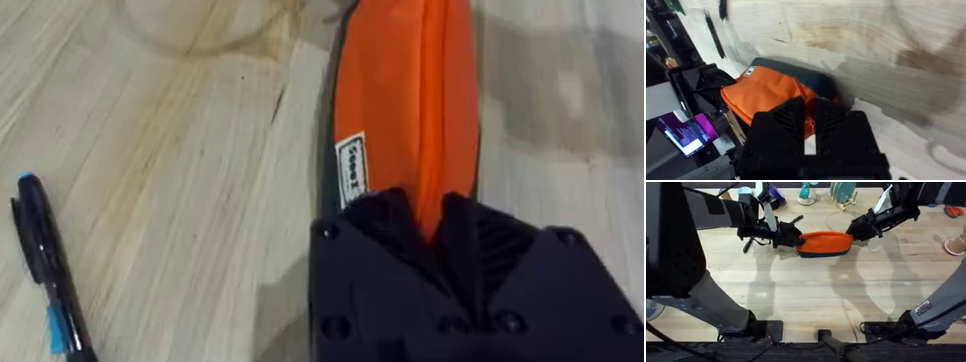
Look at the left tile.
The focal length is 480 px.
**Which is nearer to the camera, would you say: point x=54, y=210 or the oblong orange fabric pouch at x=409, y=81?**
the oblong orange fabric pouch at x=409, y=81

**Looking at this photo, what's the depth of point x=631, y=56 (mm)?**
394 mm

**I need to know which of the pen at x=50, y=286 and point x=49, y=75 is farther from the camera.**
point x=49, y=75

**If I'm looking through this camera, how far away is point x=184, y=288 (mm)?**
235 mm

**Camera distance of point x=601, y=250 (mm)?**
299 mm

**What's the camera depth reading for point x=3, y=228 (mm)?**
230 mm

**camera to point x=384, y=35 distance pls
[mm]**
221 mm

